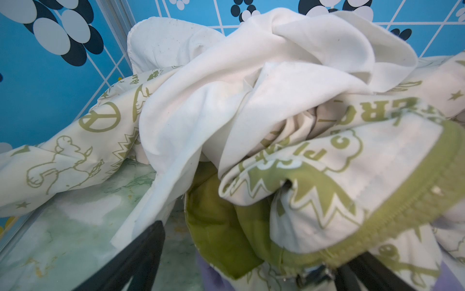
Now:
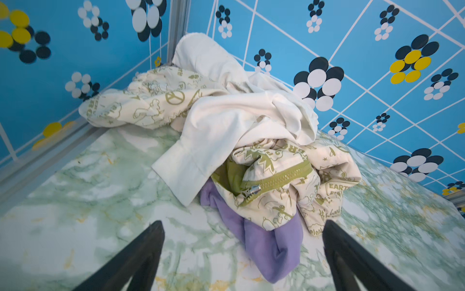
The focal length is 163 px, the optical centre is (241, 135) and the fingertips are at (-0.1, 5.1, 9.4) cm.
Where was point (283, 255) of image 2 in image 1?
out of view
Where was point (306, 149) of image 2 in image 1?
[402, 94]
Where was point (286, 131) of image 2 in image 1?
[336, 75]
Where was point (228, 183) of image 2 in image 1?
[246, 241]
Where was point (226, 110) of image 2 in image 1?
[189, 97]
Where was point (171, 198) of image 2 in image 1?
out of view
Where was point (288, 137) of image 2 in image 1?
[350, 86]
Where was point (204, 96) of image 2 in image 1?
[153, 92]
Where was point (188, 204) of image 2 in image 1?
out of view
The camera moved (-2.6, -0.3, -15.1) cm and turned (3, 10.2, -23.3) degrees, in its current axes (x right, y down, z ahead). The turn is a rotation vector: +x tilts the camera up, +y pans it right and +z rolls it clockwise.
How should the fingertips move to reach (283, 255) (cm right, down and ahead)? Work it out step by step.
Match in image 1: out of view, so can't triangulate
Estimated depth: about 21.5 cm
Right of the camera: about 5.5 cm
Down from the camera: about 14.9 cm
Offset = (right, down, depth) - fingertips = (5.5, 14.9, 21.5) - (-0.1, 5.1, 9.4) = (5.6, 9.8, 12.1) cm
If I closed now, would that point be between the fingertips? no
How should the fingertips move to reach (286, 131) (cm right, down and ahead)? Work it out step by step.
Match in image 1: (336, 75)
Lens distortion: small
Corrected for the turn = (336, 75) rotated by (-3, -10.2, 23.3) degrees = (313, 122)
Shift in x = 313 - 286 = 27 px
Pixels from centre = 313 - 241 = 72 px
Depth = (focal length * move right - pixels from centre * move ahead) / shift = (163 * (-2.6) - 72 * (-15.1)) / 27 = (-423.8 - (-1087.2)) / 27 = 663.4 / 27 = 24.6 cm
Right of the camera: about 6.7 cm
Down from the camera: about -0.5 cm
Offset = (right, down, depth) - fingertips = (6.7, -0.5, 24.6) - (-0.1, 5.1, 9.4) = (6.8, -5.6, 15.2) cm
If I closed now, would that point be between the fingertips? no
